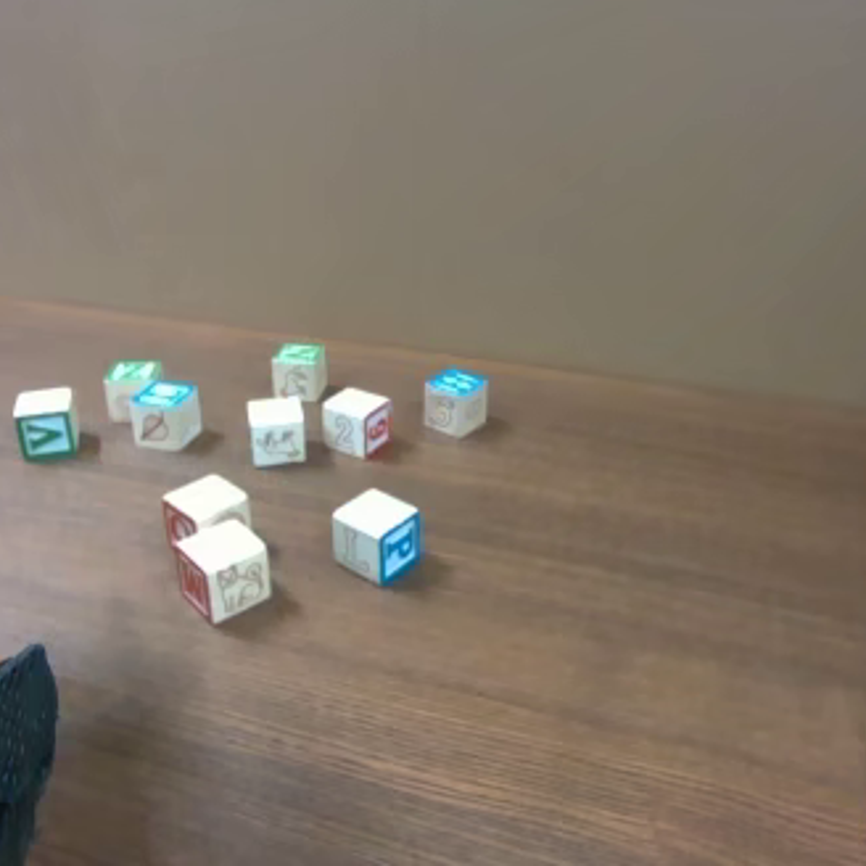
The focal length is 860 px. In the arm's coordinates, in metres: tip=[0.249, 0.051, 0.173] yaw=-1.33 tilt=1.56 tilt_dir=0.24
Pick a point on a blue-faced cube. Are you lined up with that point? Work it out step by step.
Blue-faced cube: at (376, 521)
Where the gripper would land if lowered straight down: below the image
Error right in the image ~ -0.039 m
Error up in the image ~ 0.262 m
Image right, in the arm's axes = (cos(yaw), sin(yaw)) = (cos(-1.33), sin(-1.33)) = (0.238, -0.971)
Image up, in the arm's axes = (-sin(yaw), cos(yaw)) = (0.971, 0.238)
Move = error right * image right + error up * image up = -0.039 * (0.238, -0.971) + 0.262 * (0.971, 0.238) = (0.245, 0.100) m
Target = tip + move = (0.249, 0.051) + (0.245, 0.100) = (0.494, 0.151) m
Length of the move = sqrt(0.245**2 + 0.100**2) = 0.265 m
Lined up (within 0.02 m)? 0.265 >= 0.02, so no
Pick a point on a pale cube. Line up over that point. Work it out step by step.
Pale cube: at (223, 553)
Where the gripper would land if lowered straight down: below the image
Error right in the image ~ -0.102 m
Error up in the image ~ 0.234 m
Image right, in the arm's axes = (cos(yaw), sin(yaw)) = (cos(-1.33), sin(-1.33)) = (0.238, -0.971)
Image up, in the arm's axes = (-sin(yaw), cos(yaw)) = (0.971, 0.238)
Move = error right * image right + error up * image up = -0.102 * (0.238, -0.971) + 0.234 * (0.971, 0.238) = (0.203, 0.155) m
Target = tip + move = (0.249, 0.051) + (0.203, 0.155) = (0.452, 0.206) m
Length of the move = sqrt(0.203**2 + 0.155**2) = 0.255 m
Lined up already (within 0.02 m)? 0.255 >= 0.02, so no
